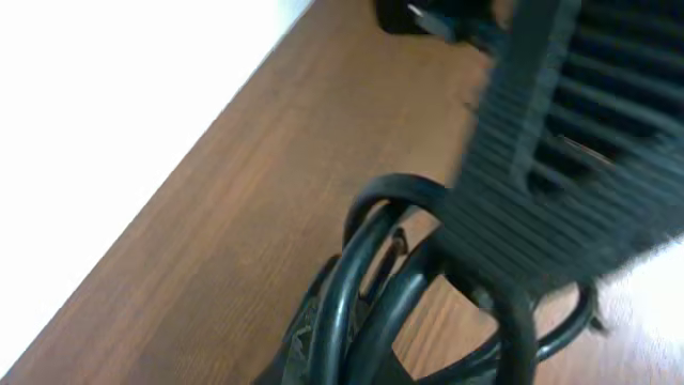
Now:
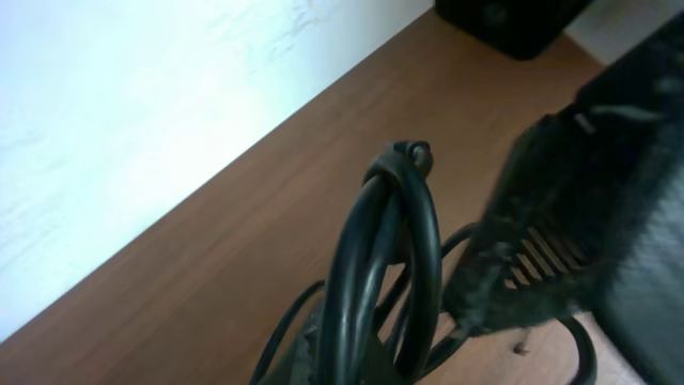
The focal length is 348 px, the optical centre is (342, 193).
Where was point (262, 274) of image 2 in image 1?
[227, 290]
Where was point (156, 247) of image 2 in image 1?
[103, 290]
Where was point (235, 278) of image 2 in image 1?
[198, 302]
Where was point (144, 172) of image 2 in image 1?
[63, 210]
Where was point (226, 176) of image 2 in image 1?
[166, 191]
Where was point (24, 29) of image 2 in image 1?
out of view
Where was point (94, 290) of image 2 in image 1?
[40, 357]
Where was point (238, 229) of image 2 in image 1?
[191, 246]
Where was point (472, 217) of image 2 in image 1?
[444, 170]
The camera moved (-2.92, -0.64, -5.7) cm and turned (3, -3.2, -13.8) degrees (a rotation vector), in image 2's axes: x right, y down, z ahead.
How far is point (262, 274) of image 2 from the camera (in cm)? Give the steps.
In image 1: (227, 290)
Lens distortion: small
Corrected for the turn = (227, 290) rotated by (-3, 3.2, 13.8) degrees = (225, 280)
Shift in x = 225 - 262 = -37 px
Pixels from centre = 225 - 342 = -117 px
Depth = (focal length * move right - pixels from centre * move ahead) / shift = (348 * (-2.92) - (-117) * (-5.7)) / (-37) = (-1016.16 - 666.9) / (-37) = -1683.06 / (-37) = 45.5 cm
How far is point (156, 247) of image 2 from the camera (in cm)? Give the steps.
In image 1: (103, 290)
Lens distortion: small
Corrected for the turn = (103, 290) rotated by (-3, 3.2, 13.8) degrees = (110, 249)
Shift in x = 110 - 156 = -46 px
Pixels from centre = 110 - 342 = -232 px
Depth = (focal length * move right - pixels from centre * move ahead) / shift = (348 * (-2.92) - (-232) * (-5.7)) / (-46) = (-1016.16 - 1322.4) / (-46) = -2338.56 / (-46) = 50.8 cm
